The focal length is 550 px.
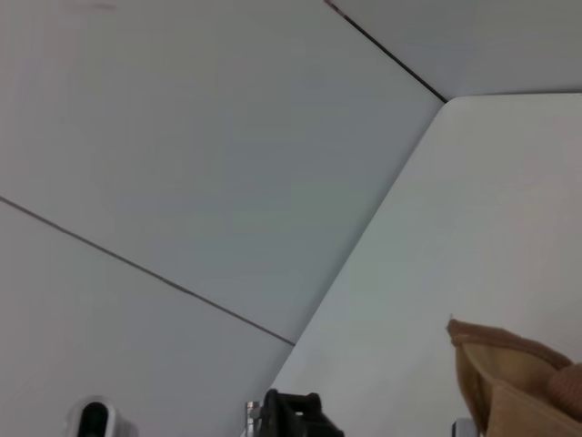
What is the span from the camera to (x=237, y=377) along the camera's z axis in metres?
0.739

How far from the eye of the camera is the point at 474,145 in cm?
64.7

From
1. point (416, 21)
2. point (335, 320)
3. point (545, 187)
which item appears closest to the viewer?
point (545, 187)

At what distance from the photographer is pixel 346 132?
2.346ft

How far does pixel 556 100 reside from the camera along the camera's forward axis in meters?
0.571

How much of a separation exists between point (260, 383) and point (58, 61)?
0.469m

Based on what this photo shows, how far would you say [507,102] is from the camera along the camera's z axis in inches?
24.97

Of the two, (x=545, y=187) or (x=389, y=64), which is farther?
(x=389, y=64)

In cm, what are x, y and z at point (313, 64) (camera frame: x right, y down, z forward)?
(2.0, -19.2, 68.0)

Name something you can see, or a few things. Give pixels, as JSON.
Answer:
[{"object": "bag", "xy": [509, 383]}]

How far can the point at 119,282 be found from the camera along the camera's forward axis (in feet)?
2.155

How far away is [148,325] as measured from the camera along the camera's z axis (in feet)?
2.233

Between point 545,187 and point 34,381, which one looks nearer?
point 545,187

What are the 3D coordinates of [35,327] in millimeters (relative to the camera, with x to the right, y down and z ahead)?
(-299, 123, 635)

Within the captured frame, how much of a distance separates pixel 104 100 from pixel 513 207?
444 mm

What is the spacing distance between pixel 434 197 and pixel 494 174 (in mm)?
85

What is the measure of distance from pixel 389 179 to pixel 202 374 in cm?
35.9

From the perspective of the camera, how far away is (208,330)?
0.709 m
